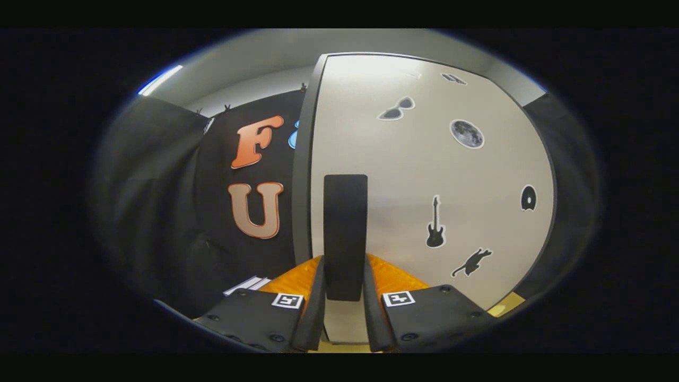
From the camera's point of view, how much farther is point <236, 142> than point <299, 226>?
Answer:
Around 57.3 cm deeper.
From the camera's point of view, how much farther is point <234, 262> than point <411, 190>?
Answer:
Around 56.0 cm deeper.
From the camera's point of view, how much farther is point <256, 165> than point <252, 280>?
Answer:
Around 26.0 cm deeper.
